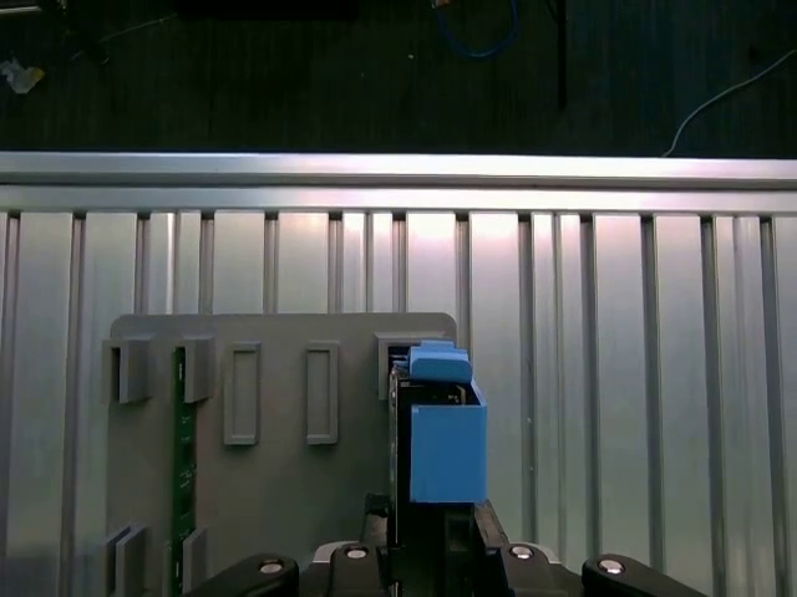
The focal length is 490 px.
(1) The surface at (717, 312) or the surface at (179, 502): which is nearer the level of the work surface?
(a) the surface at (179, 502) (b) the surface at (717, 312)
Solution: (b) the surface at (717, 312)
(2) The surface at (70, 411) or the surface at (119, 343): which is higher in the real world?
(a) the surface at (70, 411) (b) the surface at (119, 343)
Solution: (b) the surface at (119, 343)
